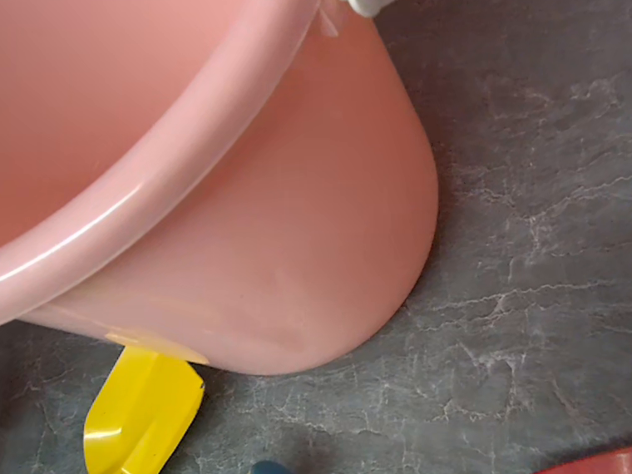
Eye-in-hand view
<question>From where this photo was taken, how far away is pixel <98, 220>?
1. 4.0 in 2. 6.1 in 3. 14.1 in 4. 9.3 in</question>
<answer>2</answer>
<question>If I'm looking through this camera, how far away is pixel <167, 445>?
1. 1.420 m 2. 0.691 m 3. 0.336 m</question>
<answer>3</answer>
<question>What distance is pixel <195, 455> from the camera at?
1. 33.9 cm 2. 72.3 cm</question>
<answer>1</answer>
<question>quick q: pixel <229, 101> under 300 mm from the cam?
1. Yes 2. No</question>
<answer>1</answer>
